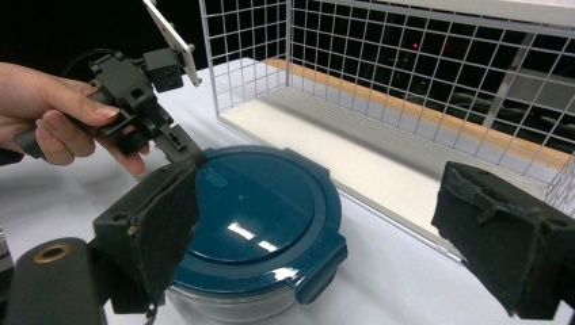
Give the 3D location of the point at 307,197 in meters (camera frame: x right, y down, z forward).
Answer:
(0.016, 0.025, 0.219)

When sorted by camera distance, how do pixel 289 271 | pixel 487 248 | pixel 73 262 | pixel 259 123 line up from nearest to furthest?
1. pixel 73 262
2. pixel 487 248
3. pixel 289 271
4. pixel 259 123

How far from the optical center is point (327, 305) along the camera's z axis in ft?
0.737

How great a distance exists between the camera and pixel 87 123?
240 millimetres

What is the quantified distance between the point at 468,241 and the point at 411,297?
17.6cm

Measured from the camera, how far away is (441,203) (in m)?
0.095

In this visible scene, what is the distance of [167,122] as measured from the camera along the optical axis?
24.2cm

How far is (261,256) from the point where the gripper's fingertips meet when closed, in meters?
0.084

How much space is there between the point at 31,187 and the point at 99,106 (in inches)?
6.70

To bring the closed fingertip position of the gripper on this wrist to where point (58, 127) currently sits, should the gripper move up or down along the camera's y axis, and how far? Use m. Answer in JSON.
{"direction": "up", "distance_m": 0.037}

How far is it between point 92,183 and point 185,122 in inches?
6.11

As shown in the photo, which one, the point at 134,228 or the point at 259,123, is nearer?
the point at 134,228

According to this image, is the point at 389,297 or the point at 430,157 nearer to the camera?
the point at 389,297

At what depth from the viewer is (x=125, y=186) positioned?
328 millimetres

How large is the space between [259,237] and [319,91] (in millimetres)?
373

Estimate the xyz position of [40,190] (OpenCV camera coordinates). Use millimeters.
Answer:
(-270, 30, 320)

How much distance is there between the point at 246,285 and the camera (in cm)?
16.4

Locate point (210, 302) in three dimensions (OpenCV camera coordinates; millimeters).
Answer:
(-44, 82, 171)

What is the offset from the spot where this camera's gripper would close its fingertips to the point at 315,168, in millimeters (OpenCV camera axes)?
(15, -4, 133)

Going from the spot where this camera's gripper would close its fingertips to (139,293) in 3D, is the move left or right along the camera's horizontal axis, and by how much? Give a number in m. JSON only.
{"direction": "left", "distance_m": 0.042}

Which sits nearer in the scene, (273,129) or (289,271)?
(289,271)

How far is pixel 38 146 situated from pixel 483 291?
38.6 cm

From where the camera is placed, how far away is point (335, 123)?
42.0 centimetres

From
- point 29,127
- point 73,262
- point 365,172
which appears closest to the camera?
point 73,262

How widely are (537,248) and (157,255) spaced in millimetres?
85

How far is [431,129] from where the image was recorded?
414 mm

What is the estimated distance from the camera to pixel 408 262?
10.08 inches
